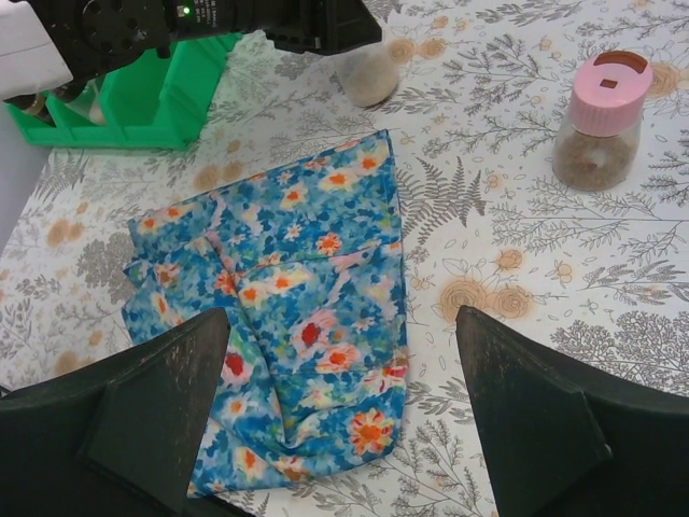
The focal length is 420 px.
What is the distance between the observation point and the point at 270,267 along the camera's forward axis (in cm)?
45.5

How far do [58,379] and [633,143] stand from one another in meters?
0.382

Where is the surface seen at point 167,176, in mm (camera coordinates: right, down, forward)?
(-247, -121, 586)

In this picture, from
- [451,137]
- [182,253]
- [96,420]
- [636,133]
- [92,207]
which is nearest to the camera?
[96,420]

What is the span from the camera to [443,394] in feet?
1.183

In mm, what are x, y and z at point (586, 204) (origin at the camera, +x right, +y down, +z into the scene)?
(210, -52, 366)

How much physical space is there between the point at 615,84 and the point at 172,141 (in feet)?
1.624

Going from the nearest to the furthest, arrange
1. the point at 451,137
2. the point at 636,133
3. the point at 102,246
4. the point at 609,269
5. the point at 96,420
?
the point at 96,420 → the point at 636,133 → the point at 609,269 → the point at 451,137 → the point at 102,246

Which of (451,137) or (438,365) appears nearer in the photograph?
(438,365)

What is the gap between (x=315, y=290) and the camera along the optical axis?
16.82 inches

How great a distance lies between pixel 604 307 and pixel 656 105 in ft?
0.629

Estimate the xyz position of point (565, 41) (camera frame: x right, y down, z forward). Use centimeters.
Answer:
(22.4, -22.5, 42.4)

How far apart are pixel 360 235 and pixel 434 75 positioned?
20.3 centimetres

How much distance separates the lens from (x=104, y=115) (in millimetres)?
578

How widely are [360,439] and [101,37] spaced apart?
0.351 meters

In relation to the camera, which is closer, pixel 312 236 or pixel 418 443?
pixel 418 443

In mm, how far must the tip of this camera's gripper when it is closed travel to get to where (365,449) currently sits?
234

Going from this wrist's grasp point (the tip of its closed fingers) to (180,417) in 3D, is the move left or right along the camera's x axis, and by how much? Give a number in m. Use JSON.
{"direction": "left", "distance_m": 0.040}

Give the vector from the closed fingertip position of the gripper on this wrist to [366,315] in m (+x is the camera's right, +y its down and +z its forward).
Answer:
(0.021, 0.029, 0.246)

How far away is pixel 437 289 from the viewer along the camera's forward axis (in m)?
0.392

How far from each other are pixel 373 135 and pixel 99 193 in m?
0.439

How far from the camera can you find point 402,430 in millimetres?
363

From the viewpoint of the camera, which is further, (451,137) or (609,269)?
(451,137)

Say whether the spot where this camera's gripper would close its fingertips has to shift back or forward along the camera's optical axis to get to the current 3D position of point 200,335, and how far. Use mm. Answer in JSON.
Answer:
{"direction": "back", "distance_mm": 30}

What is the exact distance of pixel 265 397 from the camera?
374 mm

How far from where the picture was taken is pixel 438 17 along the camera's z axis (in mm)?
496

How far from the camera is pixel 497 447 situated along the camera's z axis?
11.0 centimetres
